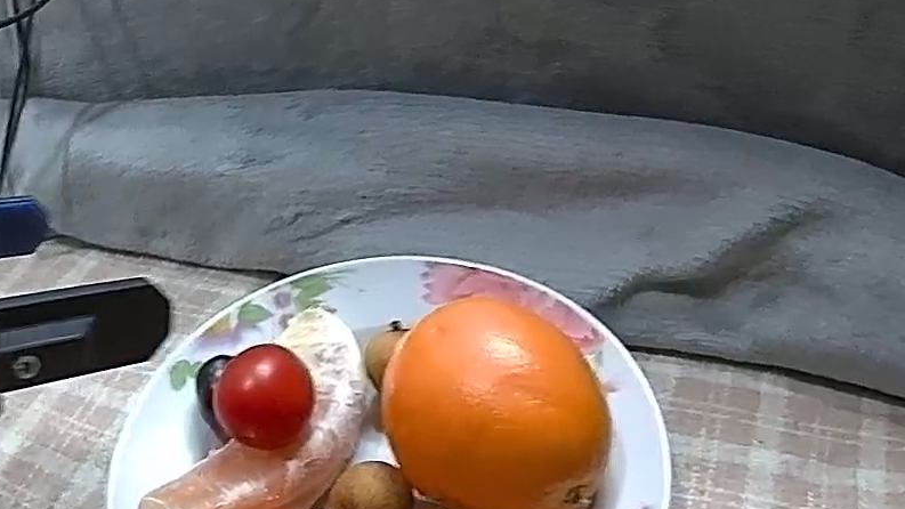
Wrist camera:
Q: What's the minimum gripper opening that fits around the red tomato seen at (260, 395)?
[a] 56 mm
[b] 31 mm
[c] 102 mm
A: [b] 31 mm
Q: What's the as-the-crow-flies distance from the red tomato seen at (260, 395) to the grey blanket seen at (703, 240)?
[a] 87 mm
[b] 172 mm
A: [b] 172 mm
